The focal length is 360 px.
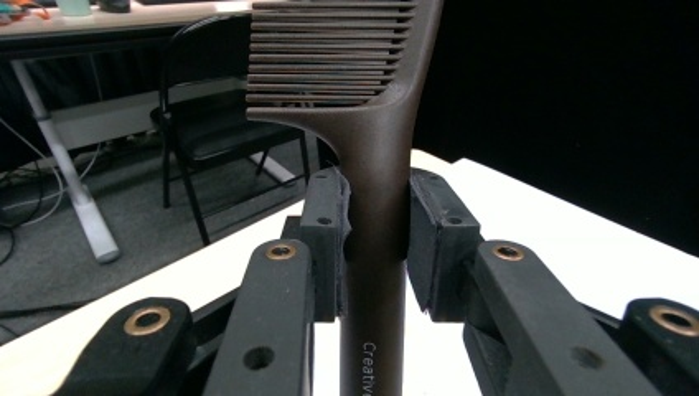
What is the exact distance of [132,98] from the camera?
1.413 metres

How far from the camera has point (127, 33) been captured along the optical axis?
0.818 metres

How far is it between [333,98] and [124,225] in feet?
5.197

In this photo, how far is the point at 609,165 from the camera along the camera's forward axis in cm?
76.5

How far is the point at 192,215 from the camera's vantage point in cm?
147.1

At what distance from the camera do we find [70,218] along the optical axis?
141.6 centimetres

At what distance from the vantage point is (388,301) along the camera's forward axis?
0.102 metres

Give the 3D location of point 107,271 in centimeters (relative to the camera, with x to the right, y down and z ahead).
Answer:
(-82.9, 25.0, 121.7)

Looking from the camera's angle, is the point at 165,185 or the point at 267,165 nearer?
the point at 165,185

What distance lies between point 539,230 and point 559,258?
4.8 centimetres

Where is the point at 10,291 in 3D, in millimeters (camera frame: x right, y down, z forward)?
(-1080, 295, 1133)

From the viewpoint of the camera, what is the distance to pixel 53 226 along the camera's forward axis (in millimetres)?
1377

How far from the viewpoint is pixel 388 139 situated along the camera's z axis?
95 millimetres

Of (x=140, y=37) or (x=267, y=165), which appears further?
(x=267, y=165)

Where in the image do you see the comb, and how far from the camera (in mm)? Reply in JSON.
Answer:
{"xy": [375, 165], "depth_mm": 96}

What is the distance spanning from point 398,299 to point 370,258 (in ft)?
0.053

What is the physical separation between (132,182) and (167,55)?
3.348 ft

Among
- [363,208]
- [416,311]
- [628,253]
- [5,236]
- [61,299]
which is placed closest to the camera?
[363,208]
